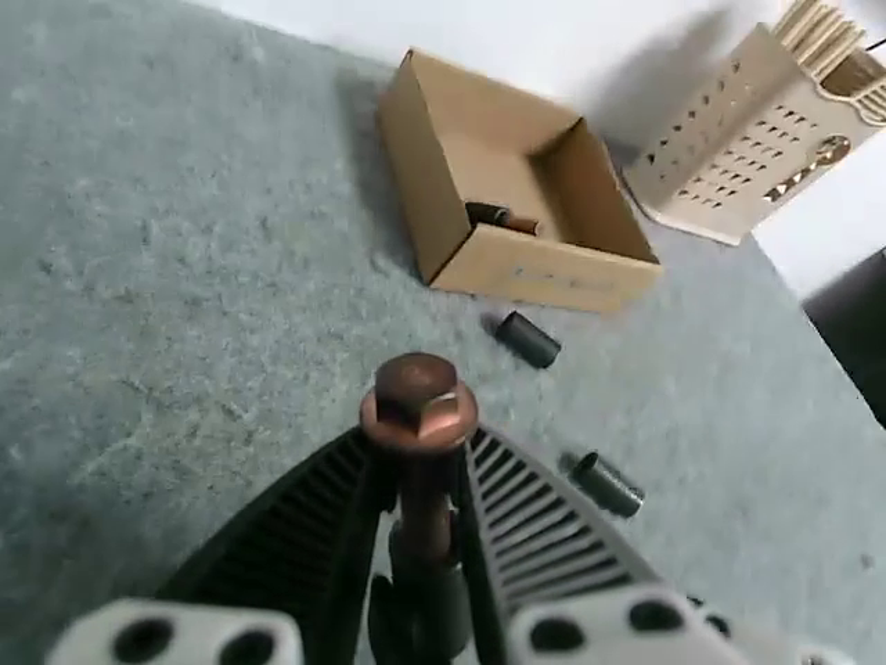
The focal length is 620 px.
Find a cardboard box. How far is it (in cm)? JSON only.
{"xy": [468, 137], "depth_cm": 53.4}
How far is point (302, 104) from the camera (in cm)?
43.3
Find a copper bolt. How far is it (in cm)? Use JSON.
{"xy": [420, 412], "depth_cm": 11.5}
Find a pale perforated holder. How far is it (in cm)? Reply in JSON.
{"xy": [762, 132], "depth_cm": 56.0}
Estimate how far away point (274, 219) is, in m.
0.36
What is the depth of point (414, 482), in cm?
12.1
